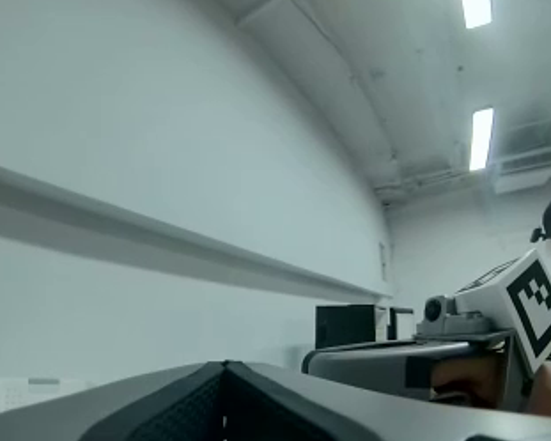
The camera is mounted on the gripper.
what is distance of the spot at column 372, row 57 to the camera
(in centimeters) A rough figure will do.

223 cm

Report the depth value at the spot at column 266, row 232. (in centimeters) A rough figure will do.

139 cm

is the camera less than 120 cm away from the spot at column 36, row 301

yes

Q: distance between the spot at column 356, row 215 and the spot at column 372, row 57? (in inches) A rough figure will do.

63 in

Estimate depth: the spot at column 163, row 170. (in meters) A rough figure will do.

0.90 m

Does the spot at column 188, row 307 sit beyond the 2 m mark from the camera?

no

